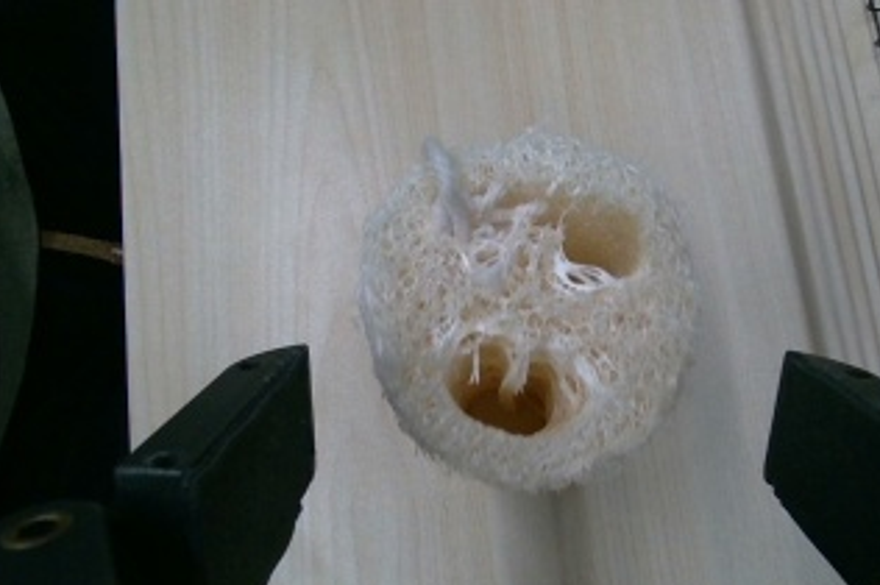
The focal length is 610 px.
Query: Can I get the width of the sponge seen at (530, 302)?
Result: 5.7 centimetres
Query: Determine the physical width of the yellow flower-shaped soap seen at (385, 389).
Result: I don't see a yellow flower-shaped soap.
